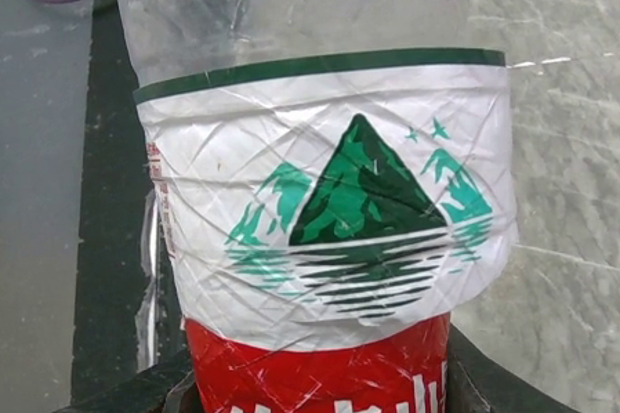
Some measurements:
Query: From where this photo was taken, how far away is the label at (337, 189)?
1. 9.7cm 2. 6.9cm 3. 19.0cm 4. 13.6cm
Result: 2
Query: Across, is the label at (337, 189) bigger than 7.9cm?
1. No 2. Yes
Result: 1
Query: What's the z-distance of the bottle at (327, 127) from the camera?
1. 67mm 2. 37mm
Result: 1
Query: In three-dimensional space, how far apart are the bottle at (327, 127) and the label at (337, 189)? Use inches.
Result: 0.3in.
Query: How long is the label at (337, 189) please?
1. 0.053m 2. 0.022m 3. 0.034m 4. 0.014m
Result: 1
